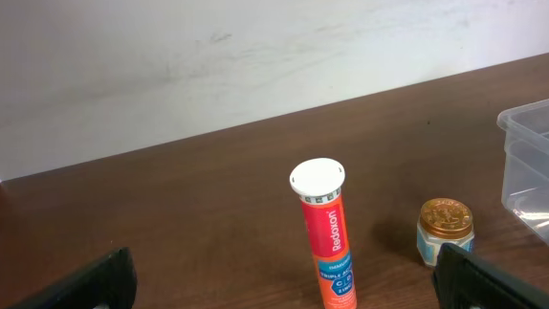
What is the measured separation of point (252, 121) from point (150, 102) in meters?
0.20

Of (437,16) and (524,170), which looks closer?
(524,170)

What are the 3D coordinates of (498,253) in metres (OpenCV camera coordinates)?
(0.196, 0.087, 0.260)

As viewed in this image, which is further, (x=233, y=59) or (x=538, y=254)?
(x=233, y=59)

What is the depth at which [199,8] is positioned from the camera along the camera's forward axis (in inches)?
20.50

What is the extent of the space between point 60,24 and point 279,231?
49.9cm

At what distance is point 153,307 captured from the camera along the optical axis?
30.2 cm

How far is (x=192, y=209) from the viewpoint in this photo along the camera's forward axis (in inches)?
16.61

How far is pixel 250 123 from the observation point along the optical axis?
2.055ft

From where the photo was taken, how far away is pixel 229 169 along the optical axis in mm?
489

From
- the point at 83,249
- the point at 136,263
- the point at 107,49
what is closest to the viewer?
the point at 136,263

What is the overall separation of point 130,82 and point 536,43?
2.592 ft

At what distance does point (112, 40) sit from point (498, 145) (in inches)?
24.21

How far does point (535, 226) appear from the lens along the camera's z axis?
0.27 meters

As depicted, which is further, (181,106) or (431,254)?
(181,106)

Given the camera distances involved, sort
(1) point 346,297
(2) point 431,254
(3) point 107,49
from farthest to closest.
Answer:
(3) point 107,49 → (2) point 431,254 → (1) point 346,297

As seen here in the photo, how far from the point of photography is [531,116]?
265mm

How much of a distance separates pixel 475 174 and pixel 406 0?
34.9cm

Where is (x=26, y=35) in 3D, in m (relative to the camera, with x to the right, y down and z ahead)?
(-0.412, -0.197, 0.529)

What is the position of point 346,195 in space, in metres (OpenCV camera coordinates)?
(0.088, 0.050, 0.374)

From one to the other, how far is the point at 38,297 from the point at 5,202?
2.180 ft

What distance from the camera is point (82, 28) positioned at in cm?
52.7

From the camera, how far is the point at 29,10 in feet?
1.68
